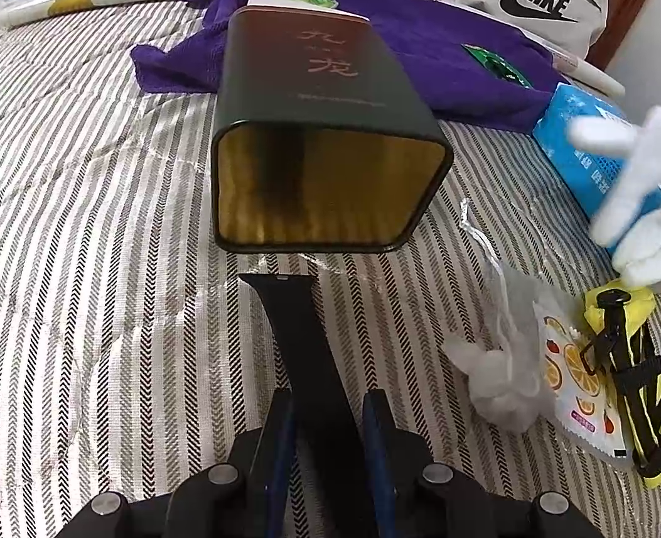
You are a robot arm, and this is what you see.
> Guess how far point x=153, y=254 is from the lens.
roughly 14.2 cm
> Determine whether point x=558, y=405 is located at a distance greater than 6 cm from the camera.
yes
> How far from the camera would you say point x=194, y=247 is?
roughly 14.9 cm
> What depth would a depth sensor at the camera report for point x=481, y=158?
roughly 23.5 cm
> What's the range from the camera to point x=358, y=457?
roughly 11.2 cm
